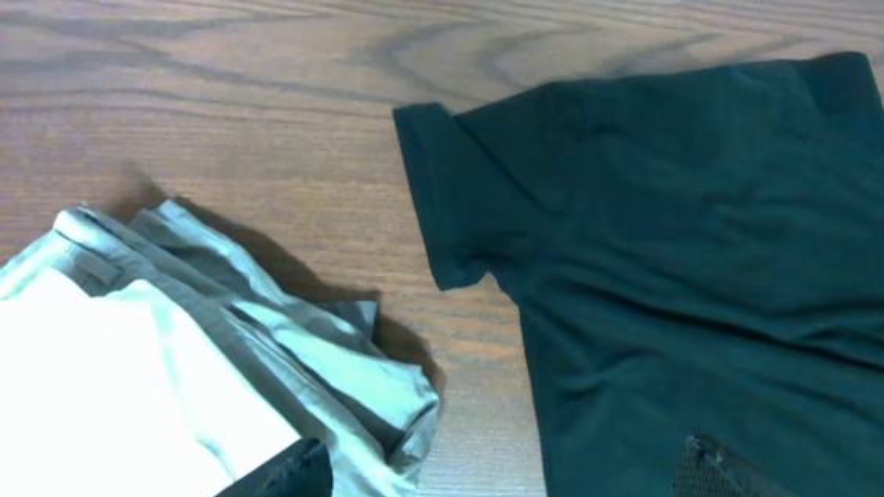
### What's the horizontal offset of the black T-shirt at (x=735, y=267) from the tool tip in this view? [cm]
18.4 to the right

### How far to go forward till I'm level with the black T-shirt? [cm] Just the number.
29.8

